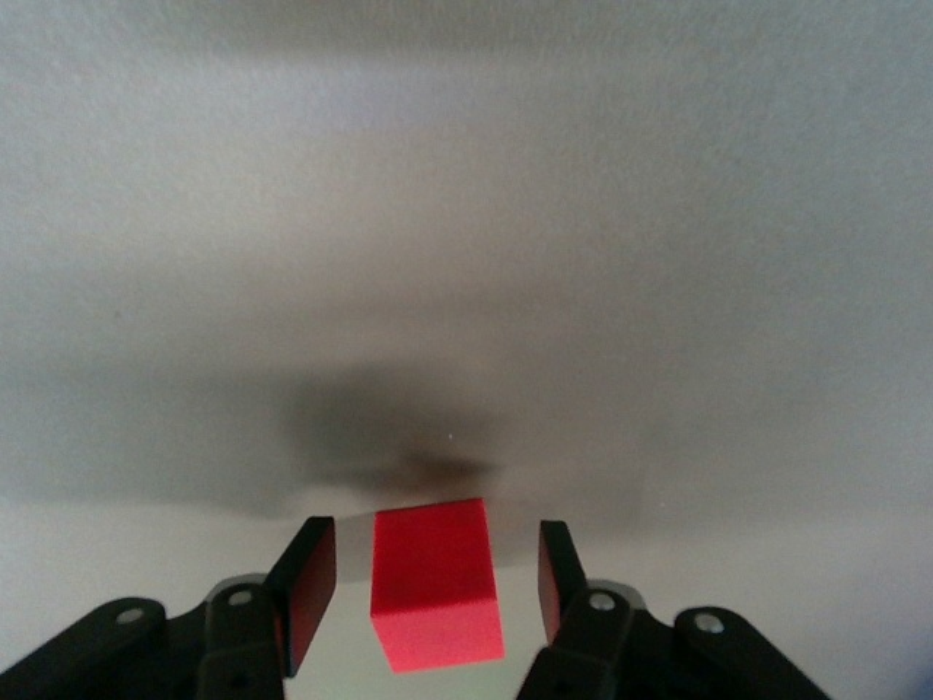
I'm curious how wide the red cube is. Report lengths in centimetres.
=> 3.5
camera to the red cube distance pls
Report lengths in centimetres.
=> 15.6
